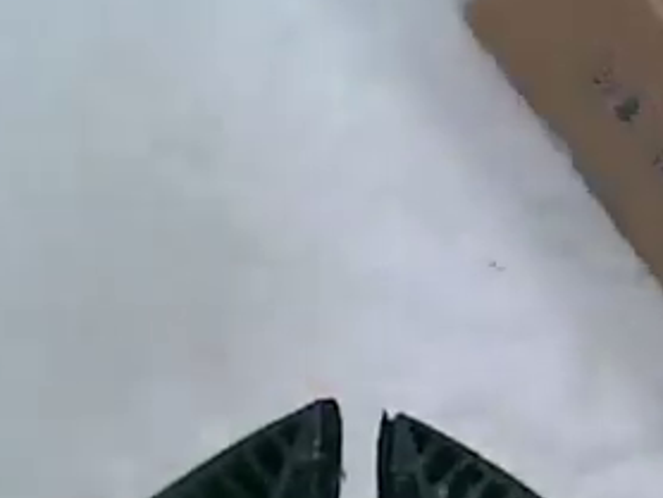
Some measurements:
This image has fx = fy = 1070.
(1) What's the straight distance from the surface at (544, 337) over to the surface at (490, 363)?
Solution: 0.6 inches
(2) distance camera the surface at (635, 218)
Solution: 9.9 inches
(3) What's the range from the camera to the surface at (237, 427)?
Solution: 8.6 inches
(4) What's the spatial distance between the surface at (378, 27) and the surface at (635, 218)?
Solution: 3.1 inches
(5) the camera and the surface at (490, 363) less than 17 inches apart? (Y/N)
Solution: Y
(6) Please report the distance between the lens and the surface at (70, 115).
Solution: 9.3 inches
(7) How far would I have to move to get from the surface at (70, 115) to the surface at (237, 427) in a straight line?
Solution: 3.0 inches
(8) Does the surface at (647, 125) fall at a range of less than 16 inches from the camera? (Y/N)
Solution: Y
